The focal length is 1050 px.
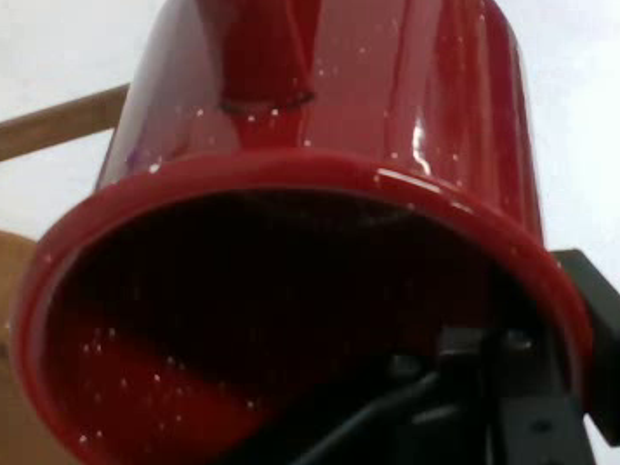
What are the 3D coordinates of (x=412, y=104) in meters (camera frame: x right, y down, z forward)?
(0.015, -0.019, 0.154)

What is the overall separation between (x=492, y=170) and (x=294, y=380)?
0.270 feet

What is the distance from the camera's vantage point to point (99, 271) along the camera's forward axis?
0.20 meters

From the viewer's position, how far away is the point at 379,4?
0.18 meters

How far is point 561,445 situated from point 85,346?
10.0cm

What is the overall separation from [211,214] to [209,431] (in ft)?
0.17

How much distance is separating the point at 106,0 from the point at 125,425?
0.36 meters

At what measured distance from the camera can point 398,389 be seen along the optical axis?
14.2 centimetres

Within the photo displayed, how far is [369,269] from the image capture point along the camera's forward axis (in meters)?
0.23

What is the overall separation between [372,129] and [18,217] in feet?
1.02

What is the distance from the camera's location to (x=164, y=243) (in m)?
0.22

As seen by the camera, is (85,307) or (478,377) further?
(85,307)

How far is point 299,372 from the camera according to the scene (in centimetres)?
22.2

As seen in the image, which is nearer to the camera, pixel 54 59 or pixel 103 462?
pixel 103 462

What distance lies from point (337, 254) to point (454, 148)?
9.0 cm

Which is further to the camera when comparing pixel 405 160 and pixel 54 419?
pixel 54 419

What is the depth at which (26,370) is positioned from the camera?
0.17 metres

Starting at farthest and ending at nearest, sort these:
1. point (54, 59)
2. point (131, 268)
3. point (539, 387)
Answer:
1. point (54, 59)
2. point (131, 268)
3. point (539, 387)

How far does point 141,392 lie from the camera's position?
0.20 metres

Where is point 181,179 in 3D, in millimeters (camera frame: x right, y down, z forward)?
(-17, -7, 140)

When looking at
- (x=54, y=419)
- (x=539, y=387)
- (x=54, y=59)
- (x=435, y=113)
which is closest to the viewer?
(x=539, y=387)

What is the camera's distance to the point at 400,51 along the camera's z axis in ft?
0.54

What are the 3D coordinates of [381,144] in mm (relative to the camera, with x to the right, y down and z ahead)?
(10, -12, 142)
